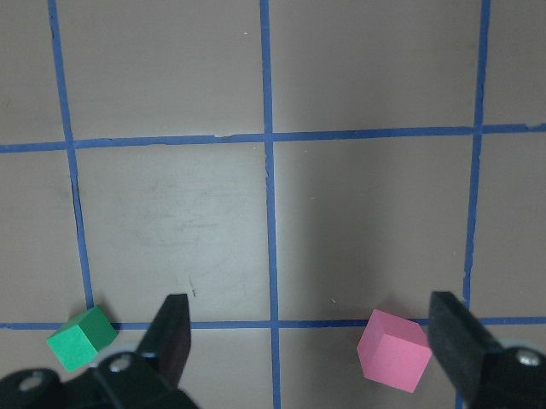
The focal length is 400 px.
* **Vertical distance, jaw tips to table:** 32 centimetres
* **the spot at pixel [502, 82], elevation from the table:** 0 centimetres
